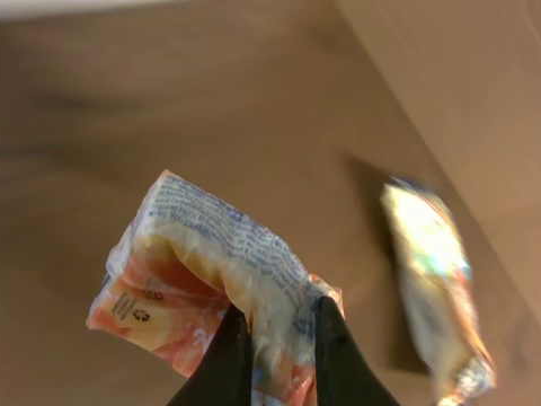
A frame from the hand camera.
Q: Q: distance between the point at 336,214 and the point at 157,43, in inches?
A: 9.4 inches
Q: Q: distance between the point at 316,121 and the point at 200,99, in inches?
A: 5.3 inches
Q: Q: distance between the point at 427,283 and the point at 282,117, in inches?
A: 8.6 inches
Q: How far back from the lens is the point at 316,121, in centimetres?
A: 40.9 centimetres
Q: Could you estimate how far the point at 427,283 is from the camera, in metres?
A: 0.345 metres
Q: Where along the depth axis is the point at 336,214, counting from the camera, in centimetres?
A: 37.6 centimetres
